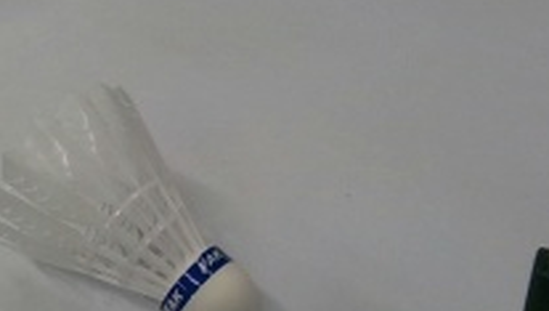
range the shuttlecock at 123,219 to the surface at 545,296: 109 mm
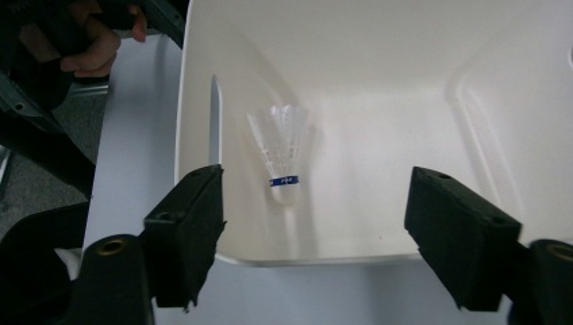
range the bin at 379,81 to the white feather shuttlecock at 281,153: 131 mm
